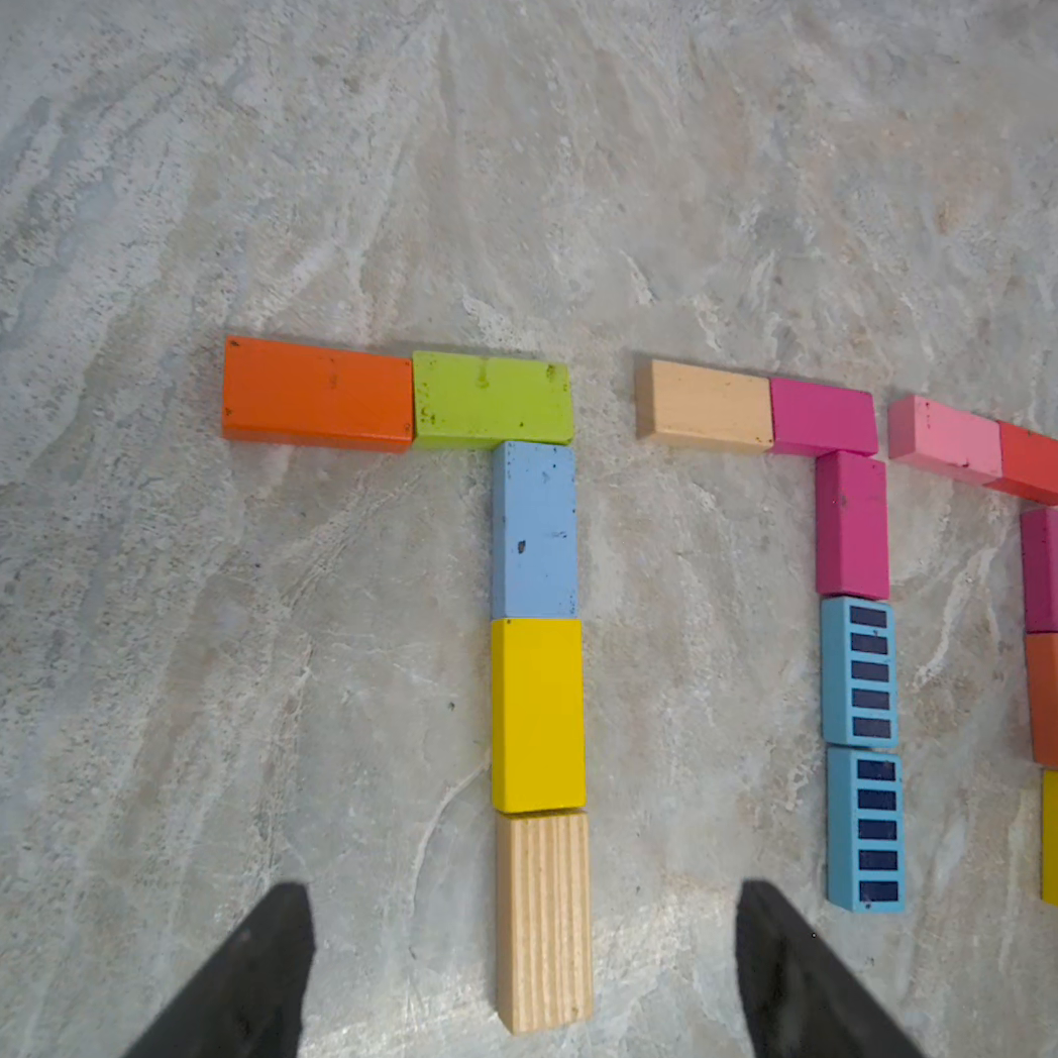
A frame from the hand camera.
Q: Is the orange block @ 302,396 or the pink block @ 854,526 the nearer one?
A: the orange block
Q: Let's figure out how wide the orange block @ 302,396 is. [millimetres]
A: roughly 31 mm
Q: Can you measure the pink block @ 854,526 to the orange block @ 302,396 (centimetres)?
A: roughly 23.6 cm
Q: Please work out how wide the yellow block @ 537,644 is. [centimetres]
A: roughly 3.2 cm
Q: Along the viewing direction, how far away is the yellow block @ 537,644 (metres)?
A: roughly 0.237 m
